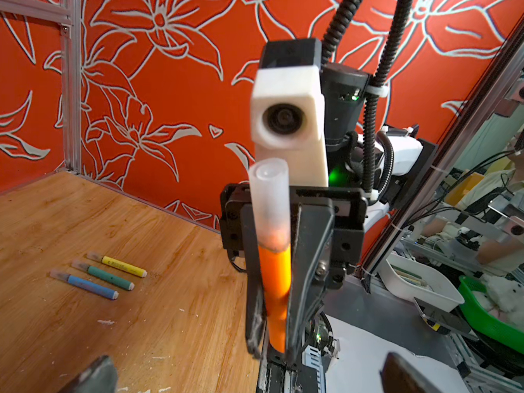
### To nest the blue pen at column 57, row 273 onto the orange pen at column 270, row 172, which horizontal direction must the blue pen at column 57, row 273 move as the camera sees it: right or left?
Right

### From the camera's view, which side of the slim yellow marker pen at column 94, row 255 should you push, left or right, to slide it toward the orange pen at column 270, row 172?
Left

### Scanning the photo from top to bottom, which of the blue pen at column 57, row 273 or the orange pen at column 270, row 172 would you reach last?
The blue pen

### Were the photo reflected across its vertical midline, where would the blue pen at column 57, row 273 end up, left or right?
Right

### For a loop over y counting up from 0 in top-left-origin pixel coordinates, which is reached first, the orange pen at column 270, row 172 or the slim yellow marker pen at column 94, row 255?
The orange pen

